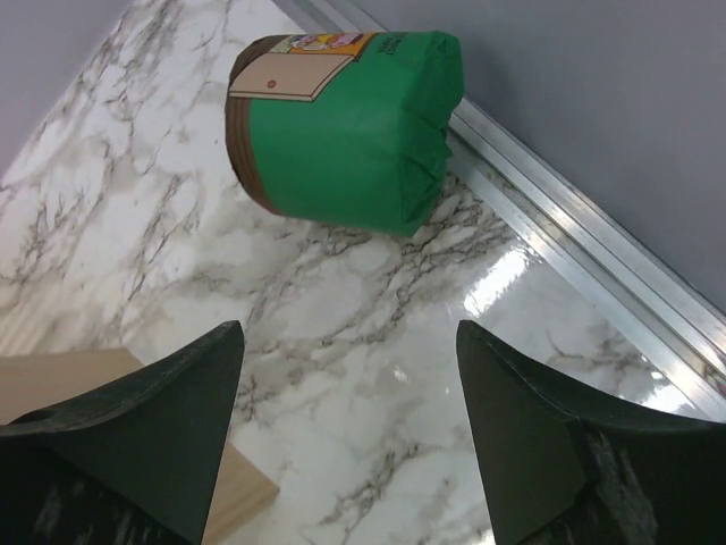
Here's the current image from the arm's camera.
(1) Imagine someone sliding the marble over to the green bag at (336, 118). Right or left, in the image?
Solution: right
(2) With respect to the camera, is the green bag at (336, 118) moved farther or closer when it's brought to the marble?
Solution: farther
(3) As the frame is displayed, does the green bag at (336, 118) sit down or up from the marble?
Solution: up
